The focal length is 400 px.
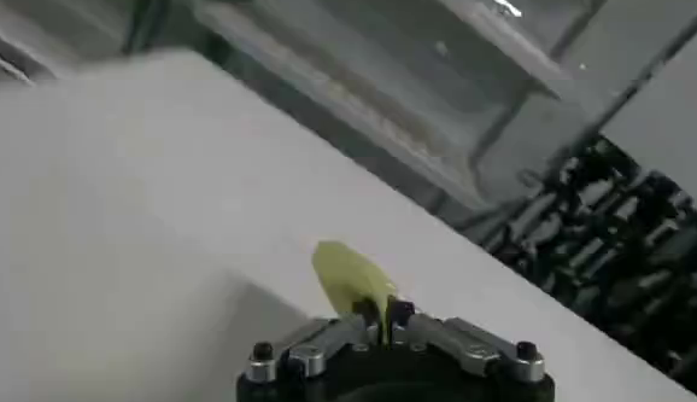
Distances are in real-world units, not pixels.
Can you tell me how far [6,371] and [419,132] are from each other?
1.21m

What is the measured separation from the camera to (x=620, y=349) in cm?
67.1

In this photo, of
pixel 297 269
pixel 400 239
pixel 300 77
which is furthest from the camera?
pixel 300 77

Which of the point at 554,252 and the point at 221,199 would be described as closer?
the point at 221,199

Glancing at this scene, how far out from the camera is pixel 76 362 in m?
0.20

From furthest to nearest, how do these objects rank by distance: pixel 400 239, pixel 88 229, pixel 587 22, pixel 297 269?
pixel 587 22 > pixel 400 239 > pixel 297 269 > pixel 88 229

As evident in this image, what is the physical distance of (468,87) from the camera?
1.33 m

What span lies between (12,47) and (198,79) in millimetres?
787

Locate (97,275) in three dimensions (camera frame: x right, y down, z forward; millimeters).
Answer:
(-151, 45, 241)

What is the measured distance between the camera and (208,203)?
1.143 feet

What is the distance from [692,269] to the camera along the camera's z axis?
51.03 inches

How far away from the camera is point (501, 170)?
113.7cm

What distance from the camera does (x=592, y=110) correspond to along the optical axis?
91.1cm

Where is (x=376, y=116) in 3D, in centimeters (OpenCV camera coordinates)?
(8.0, -23.6, 112.2)

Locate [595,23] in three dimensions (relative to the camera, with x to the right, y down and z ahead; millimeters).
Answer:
(734, -527, 1168)

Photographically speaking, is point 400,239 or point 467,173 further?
point 467,173

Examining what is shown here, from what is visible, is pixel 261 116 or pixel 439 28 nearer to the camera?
pixel 261 116

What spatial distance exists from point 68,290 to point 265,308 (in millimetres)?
124

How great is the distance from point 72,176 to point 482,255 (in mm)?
543

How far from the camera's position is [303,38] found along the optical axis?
4.304 ft

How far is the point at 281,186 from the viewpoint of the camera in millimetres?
439

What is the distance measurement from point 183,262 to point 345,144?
3.837ft

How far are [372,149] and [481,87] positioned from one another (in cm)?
42.2
